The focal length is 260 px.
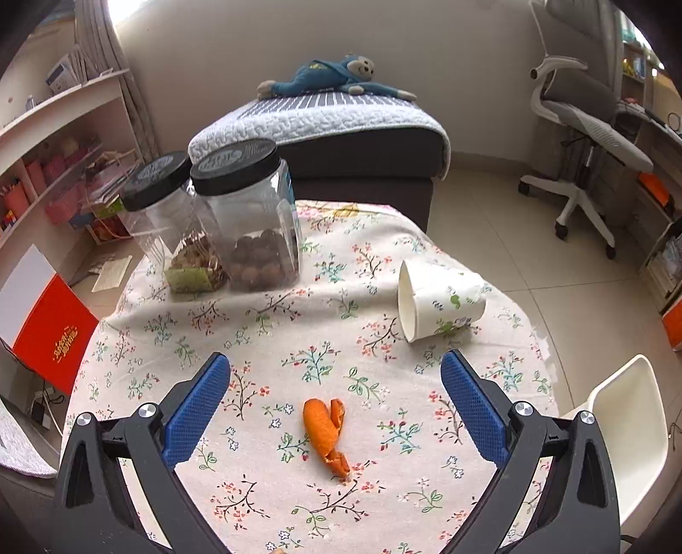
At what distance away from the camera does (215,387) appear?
0.096 meters

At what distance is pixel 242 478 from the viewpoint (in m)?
0.173

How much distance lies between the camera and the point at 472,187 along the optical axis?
0.968 m

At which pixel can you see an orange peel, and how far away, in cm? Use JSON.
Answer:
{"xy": [326, 434], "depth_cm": 18.3}

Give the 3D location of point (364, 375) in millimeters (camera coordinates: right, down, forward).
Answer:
(27, 88, 235)

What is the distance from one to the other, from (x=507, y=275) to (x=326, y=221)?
57.9cm

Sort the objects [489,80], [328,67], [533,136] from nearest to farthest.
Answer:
[328,67]
[489,80]
[533,136]

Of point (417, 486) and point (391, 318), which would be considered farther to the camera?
point (391, 318)

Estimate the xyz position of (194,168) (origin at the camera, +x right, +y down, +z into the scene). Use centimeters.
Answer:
(-14.1, -11.4, 21.9)

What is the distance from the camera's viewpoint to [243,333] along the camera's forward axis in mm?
275

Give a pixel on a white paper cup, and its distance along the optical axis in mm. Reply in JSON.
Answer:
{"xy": [439, 299], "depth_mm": 228}

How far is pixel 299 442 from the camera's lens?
197 mm

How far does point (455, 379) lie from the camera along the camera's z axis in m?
0.097

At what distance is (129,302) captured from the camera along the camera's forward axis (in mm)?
309

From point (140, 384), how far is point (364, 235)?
345mm

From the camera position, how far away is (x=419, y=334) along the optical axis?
0.234 m

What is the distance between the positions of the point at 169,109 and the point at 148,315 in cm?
112.3

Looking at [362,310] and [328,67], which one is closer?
[362,310]

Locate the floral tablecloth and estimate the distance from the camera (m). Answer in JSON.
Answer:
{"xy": [273, 336], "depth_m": 0.270}

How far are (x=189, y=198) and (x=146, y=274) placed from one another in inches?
8.21
